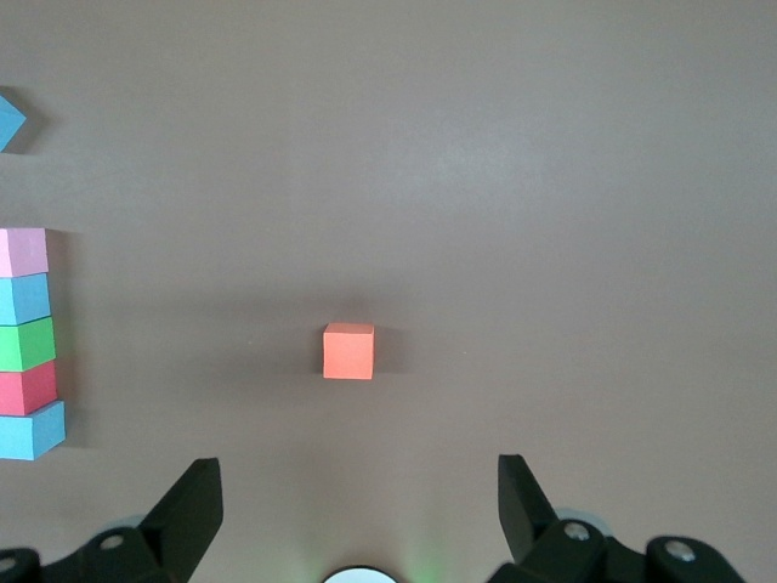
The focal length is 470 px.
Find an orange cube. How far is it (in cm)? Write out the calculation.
Location: (349, 343)
Endpoints: (323, 351), (373, 351)
Apparent size = 373 − 323 = 50 px
Actual size ≈ 6.3 cm
Depth = focal length × actual size / apparent size = 470 × 6.3 / 50 = 59.2 cm
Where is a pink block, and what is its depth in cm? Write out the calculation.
Location: (22, 245)
Endpoints: (24, 228), (24, 275)
Apparent size = 275 − 228 = 47 px
Actual size ≈ 5.9 cm
Depth = focal length × actual size / apparent size = 470 × 5.9 / 47 = 59.0 cm
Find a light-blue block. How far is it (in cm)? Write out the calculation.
Location: (28, 436)
Endpoints: (32, 413), (32, 459)
Apparent size = 459 − 413 = 46 px
Actual size ≈ 6.2 cm
Depth = focal length × actual size / apparent size = 470 × 6.2 / 46 = 63.3 cm
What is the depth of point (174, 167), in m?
0.616
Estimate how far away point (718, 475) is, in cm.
67.9
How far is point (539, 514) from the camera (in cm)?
11.4
